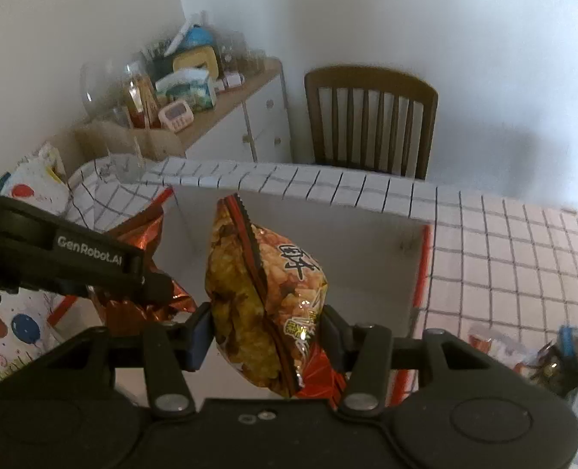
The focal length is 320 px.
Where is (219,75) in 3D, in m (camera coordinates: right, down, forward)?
(-0.213, -0.507, 0.909)

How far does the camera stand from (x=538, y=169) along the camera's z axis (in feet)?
2.900

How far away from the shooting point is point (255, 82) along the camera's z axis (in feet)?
2.919

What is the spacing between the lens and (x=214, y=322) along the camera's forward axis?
0.390 feet

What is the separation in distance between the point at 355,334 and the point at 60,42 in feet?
2.951

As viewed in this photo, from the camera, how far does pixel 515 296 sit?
29.5 centimetres

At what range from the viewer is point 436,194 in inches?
17.22

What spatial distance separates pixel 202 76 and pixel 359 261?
2.123ft

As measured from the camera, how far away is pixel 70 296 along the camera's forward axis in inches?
9.11

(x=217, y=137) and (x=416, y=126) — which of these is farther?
(x=416, y=126)

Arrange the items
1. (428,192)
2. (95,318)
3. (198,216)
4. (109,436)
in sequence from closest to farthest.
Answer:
1. (109,436)
2. (95,318)
3. (198,216)
4. (428,192)

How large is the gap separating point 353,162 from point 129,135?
0.793m

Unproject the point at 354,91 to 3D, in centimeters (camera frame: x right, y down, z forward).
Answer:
(22.1, -46.9, 96.4)

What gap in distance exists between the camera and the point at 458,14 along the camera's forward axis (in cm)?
67.9

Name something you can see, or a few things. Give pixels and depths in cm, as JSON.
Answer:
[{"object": "cluttered sideboard", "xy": [233, 96], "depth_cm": 80.1}]

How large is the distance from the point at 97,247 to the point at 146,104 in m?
0.608

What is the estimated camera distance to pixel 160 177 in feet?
1.828

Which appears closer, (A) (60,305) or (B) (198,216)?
(A) (60,305)
